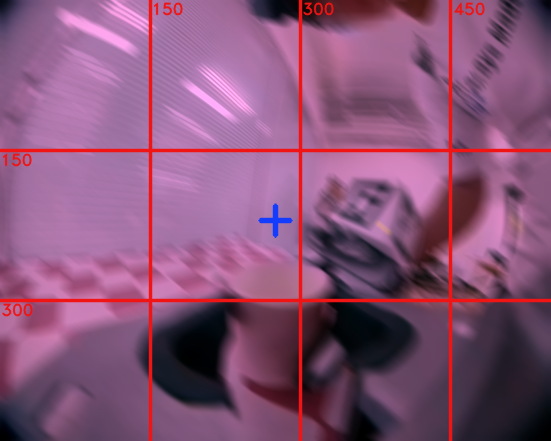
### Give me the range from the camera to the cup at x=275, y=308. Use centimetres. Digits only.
6.8

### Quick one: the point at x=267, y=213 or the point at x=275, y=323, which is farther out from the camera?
point at x=267, y=213

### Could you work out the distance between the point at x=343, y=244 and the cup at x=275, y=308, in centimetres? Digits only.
9.0

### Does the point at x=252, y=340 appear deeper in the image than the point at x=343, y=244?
no

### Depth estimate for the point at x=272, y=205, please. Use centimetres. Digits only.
127.8

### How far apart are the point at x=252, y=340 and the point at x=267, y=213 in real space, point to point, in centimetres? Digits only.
116.2

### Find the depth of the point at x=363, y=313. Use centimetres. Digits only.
6.2

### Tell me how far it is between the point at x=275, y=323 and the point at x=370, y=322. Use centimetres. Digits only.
4.8

